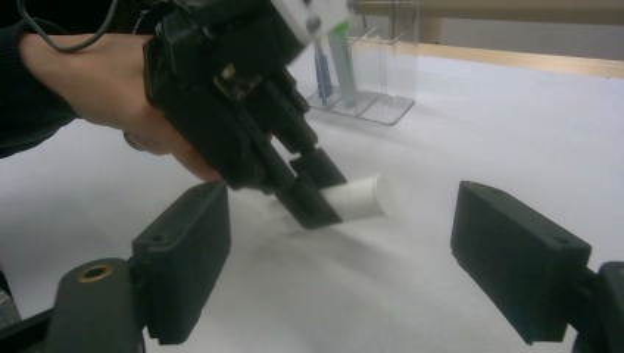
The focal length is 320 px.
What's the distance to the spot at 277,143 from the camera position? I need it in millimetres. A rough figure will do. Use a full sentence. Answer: From where the picture was taken, the spot at 277,143 is about 310 millimeters away.
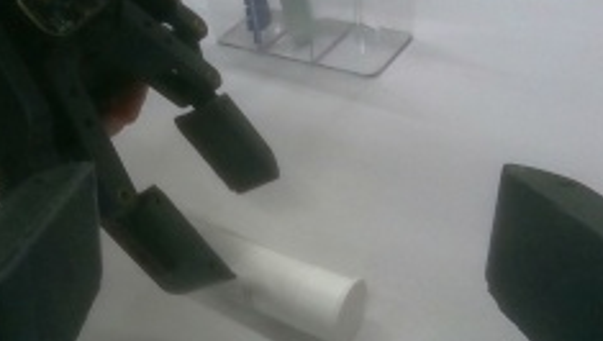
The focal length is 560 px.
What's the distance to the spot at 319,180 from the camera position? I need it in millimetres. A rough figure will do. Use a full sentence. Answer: From where the picture was taken, the spot at 319,180 is about 278 millimeters away.
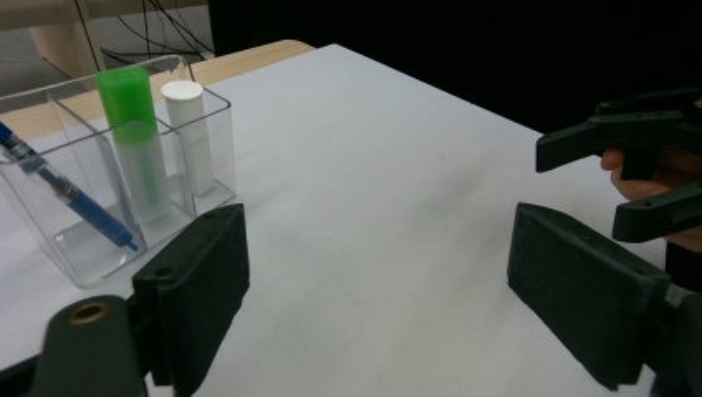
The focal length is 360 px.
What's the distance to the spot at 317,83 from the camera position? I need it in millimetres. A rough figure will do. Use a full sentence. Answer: From where the picture was taken, the spot at 317,83 is about 482 millimeters away.
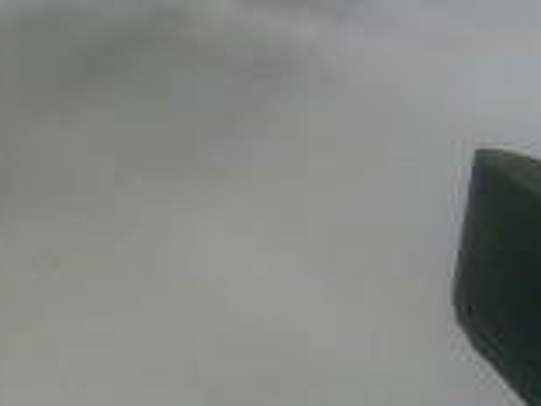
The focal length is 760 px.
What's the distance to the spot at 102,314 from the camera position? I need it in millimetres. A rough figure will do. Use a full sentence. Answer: From where the picture was taken, the spot at 102,314 is about 217 millimeters away.
